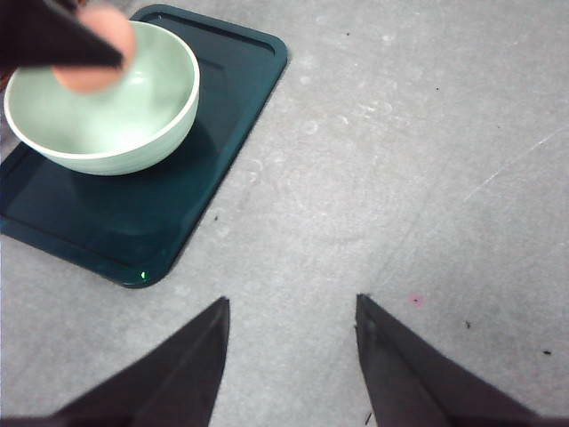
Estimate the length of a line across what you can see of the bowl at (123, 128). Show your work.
Real span ≈ 12.3 cm
Opposite edges: (25, 142), (198, 70)
Apparent span = √((198 − 25)² + (142 − 70)²) = 187 px
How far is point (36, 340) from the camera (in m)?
0.27
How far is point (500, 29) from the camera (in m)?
0.42
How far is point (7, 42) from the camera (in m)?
0.17
